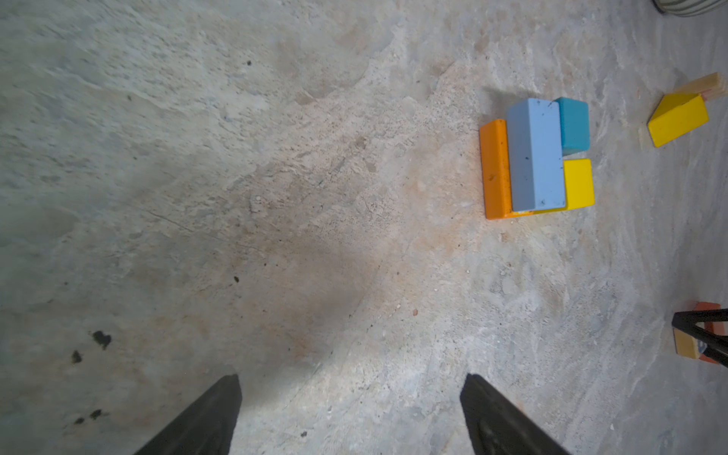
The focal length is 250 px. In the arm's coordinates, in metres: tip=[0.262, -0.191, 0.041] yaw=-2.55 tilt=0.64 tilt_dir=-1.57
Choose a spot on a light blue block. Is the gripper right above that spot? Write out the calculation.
Light blue block: at (532, 119)
Spot straight below the gripper: (320, 355)
Gap right in the picture ~ 0.117 m
Gap up in the picture ~ 0.121 m
Picture right, in the arm's axes = (cos(yaw), sin(yaw)) = (cos(-2.55), sin(-2.55)) = (-0.830, -0.558)
Picture up, in the arm's axes = (-sin(yaw), cos(yaw)) = (0.558, -0.830)
Move = gap right * picture right + gap up * picture up = 0.117 * (-0.830, -0.558) + 0.121 * (0.558, -0.830) = (-0.030, -0.166) m
New position = tip + move = (0.262, -0.191) + (-0.030, -0.166) = (0.232, -0.357) m
Length of the move = sqrt((-0.030)**2 + (-0.166)**2) = 0.169 m
Lined up (within 0.02 m)? 0.169 >= 0.02, so no
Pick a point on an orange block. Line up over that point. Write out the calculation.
Orange block: at (494, 136)
Spot straight below the gripper: (320, 355)
Gap right in the picture ~ 0.109 m
Gap up in the picture ~ 0.117 m
Picture right, in the arm's axes = (cos(yaw), sin(yaw)) = (cos(-2.55), sin(-2.55)) = (-0.830, -0.558)
Picture up, in the arm's axes = (-sin(yaw), cos(yaw)) = (0.558, -0.830)
Move = gap right * picture right + gap up * picture up = 0.109 * (-0.830, -0.558) + 0.117 * (0.558, -0.830) = (-0.025, -0.158) m
New position = tip + move = (0.262, -0.191) + (-0.025, -0.158) = (0.237, -0.349) m
Length of the move = sqrt((-0.025)**2 + (-0.158)**2) = 0.160 m
Lined up already (within 0.02 m)? 0.160 >= 0.02, so no
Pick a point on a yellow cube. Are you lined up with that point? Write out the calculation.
Yellow cube: at (577, 168)
Spot straight below the gripper: (320, 355)
Gap right in the picture ~ 0.162 m
Gap up in the picture ~ 0.100 m
Picture right, in the arm's axes = (cos(yaw), sin(yaw)) = (cos(-2.55), sin(-2.55)) = (-0.830, -0.558)
Picture up, in the arm's axes = (-sin(yaw), cos(yaw)) = (0.558, -0.830)
Move = gap right * picture right + gap up * picture up = 0.162 * (-0.830, -0.558) + 0.100 * (0.558, -0.830) = (-0.079, -0.173) m
New position = tip + move = (0.262, -0.191) + (-0.079, -0.173) = (0.183, -0.364) m
Length of the move = sqrt((-0.079)**2 + (-0.173)**2) = 0.190 m
Lined up (within 0.02 m)? 0.190 >= 0.02, so no
